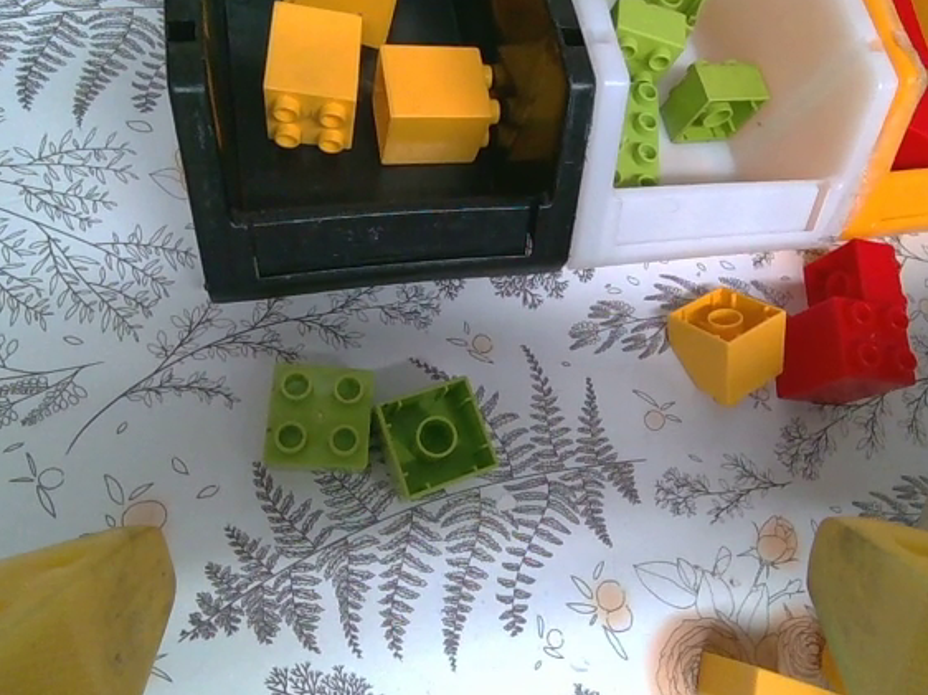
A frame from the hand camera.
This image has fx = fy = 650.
Prompt: Right or left: which way would the small orange-yellow plastic brick at 312,50 need to move to be horizontally centred in the frame?
Response: right

Prompt: Should the white container at 775,187 go left or right if it is to be horizontally centred in this photo?
Response: left

Prompt: In the camera image, which side of the gripper is the red lego at 847,355 on: left or right?
Response: right

Prompt: Is advancing the gripper 300 mm enough to take its fingertips past the small orange-yellow plastic brick at 312,50?
Response: Yep.

Prompt: Which horizontal direction does the red lego at 847,355 take toward the orange-yellow lego at 436,109 in this image, right or left?
Response: left

Prompt: which way does the small orange-yellow plastic brick at 312,50 move in the image to get to the white container at 775,187, up or down?
Response: down

